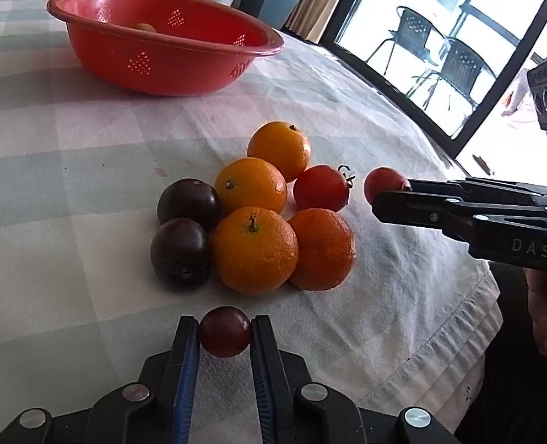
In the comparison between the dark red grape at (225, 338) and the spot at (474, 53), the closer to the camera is the dark red grape at (225, 338).
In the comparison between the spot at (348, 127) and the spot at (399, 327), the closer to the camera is the spot at (399, 327).
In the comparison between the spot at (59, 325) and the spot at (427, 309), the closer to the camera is the spot at (59, 325).
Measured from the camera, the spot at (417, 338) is 17.4 centimeters away.
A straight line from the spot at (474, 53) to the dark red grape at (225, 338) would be 254.4 centimeters long.
